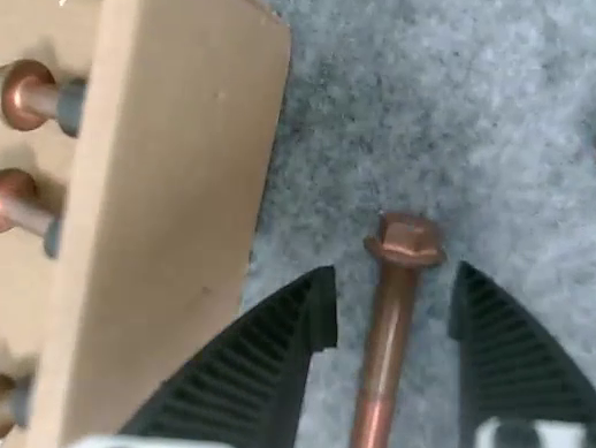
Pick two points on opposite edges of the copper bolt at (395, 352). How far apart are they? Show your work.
Real size ≈ 5.4 cm
Opposite edges: (389, 432), (407, 214)
Size in the image = √((407 − 389)² + (432 − 214)²) = 219 px
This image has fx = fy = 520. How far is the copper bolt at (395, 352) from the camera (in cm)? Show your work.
Distance = focal length × real size ÷ size in the image = 520 × 5.4 ÷ 219 = 12.8 cm
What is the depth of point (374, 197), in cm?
13.3
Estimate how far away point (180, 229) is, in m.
0.104
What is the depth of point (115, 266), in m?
0.088
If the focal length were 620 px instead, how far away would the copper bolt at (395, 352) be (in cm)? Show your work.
Distance = focal length × real size ÷ size in the image = 620 × 5.4 ÷ 219 = 15.3 cm
